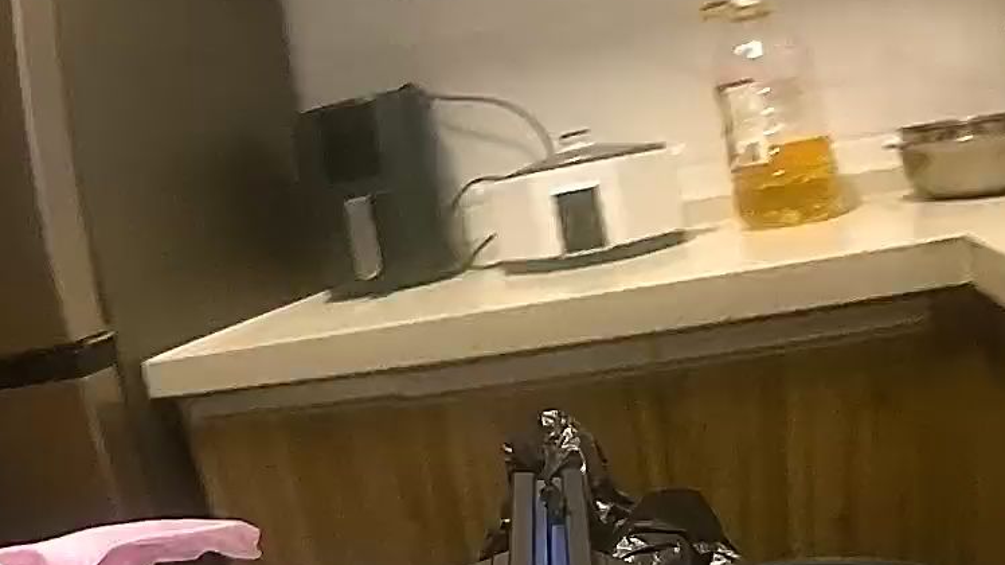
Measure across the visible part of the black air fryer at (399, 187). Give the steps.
Real size ≈ 20.3 cm
Edge pixels: (320, 206), (447, 177)
Size in pixels = √((447 - 320)² + (206 - 177)²) = 130 px
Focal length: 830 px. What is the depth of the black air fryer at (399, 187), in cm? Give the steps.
Depth = focal length · real size / size in pixels = 830 · 20.3 / 130 = 129.6 cm
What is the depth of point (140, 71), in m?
1.037
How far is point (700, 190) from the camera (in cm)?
134.9
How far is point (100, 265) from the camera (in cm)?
93.2
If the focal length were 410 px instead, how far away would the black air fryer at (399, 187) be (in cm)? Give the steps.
Depth = focal length · real size / size in pixels = 410 · 20.3 / 130 = 64.0 cm
